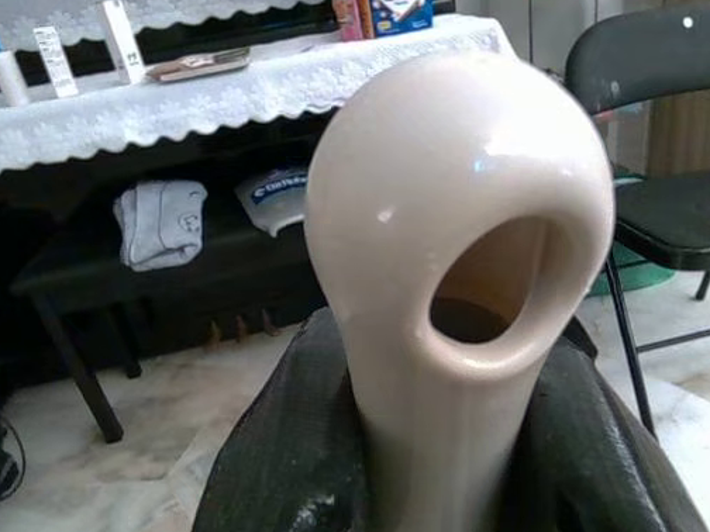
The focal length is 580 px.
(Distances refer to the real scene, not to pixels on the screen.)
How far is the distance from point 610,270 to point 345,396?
1.084m

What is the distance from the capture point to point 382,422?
63 mm

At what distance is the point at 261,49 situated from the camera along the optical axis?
121.1 centimetres

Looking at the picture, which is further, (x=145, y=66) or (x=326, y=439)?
(x=145, y=66)

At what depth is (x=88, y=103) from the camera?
1069 mm

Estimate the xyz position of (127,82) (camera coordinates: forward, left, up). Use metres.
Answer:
(1.133, 0.436, 0.353)

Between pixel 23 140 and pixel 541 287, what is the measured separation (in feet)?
3.940

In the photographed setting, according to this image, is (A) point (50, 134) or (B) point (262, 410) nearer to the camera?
(B) point (262, 410)

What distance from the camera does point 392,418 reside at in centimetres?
6.1

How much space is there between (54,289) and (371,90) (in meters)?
1.188

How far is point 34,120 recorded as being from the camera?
106.1cm

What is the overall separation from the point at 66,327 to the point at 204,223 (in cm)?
35.5

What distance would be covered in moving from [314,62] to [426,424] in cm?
111.0

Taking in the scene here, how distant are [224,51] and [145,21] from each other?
186 millimetres

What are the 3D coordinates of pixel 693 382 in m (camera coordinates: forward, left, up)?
(1.144, -0.704, -0.241)

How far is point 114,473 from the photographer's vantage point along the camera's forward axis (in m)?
1.210

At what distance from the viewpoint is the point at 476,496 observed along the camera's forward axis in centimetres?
6.8

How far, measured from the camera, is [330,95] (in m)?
1.111

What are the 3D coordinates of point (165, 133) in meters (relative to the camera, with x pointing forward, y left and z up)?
(1.091, 0.351, 0.248)

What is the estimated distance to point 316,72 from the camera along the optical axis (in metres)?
1.096
